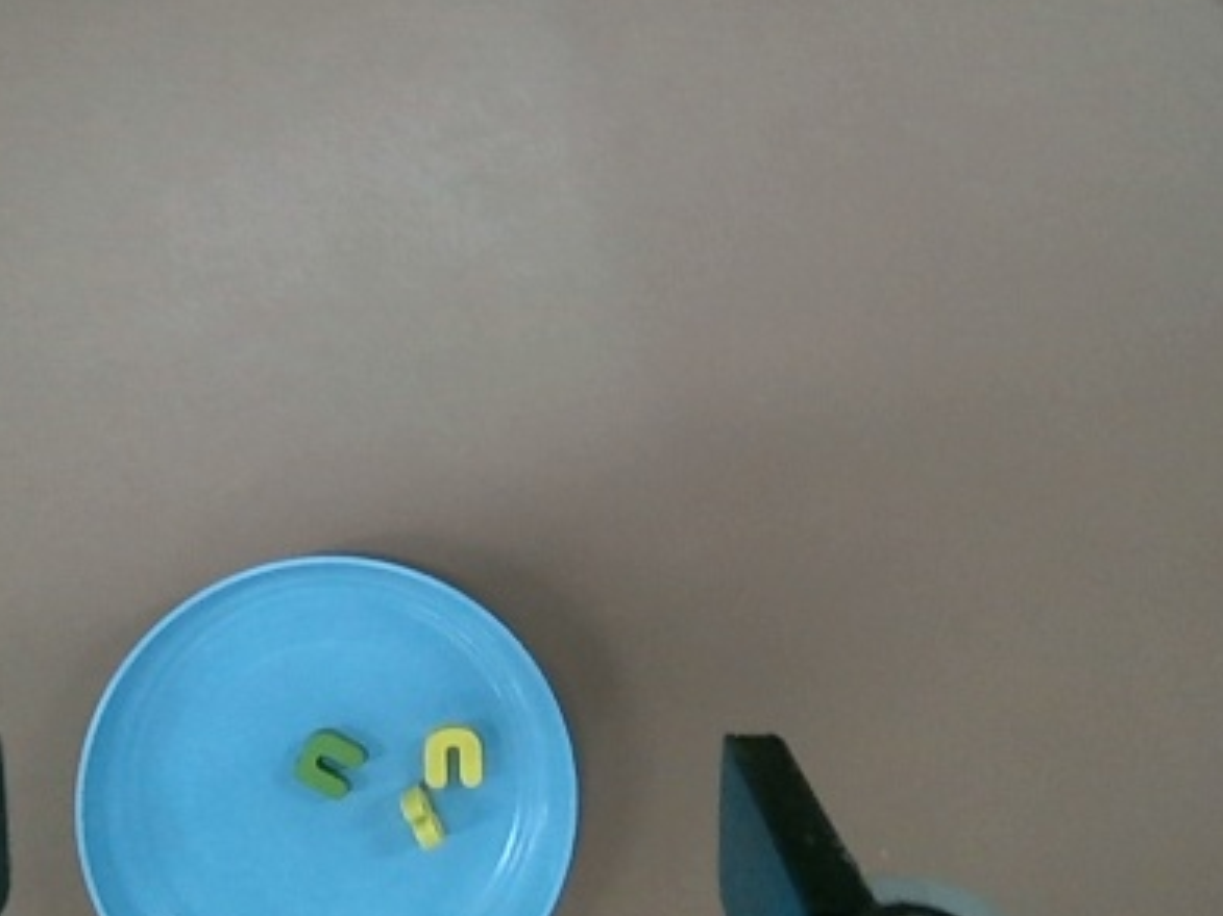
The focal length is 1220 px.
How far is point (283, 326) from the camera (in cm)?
50.7
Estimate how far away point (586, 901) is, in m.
0.504
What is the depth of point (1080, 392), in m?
0.520
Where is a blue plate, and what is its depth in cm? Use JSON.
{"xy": [286, 911], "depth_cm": 49.1}
